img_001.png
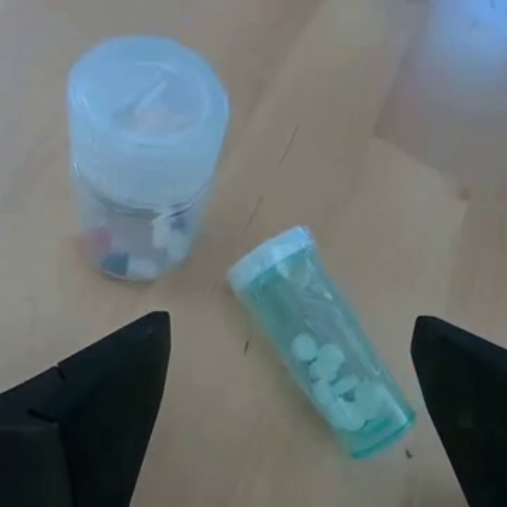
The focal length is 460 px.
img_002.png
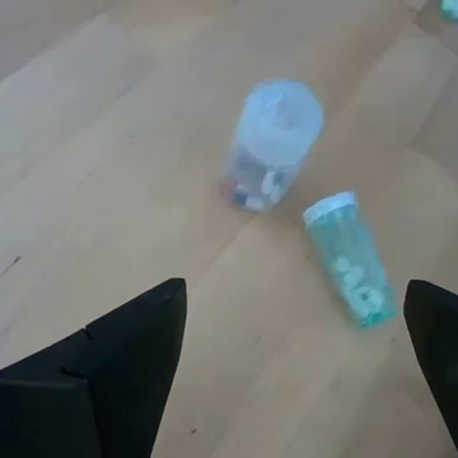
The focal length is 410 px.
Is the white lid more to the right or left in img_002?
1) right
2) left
1) right
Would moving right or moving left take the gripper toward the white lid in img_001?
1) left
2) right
1) left
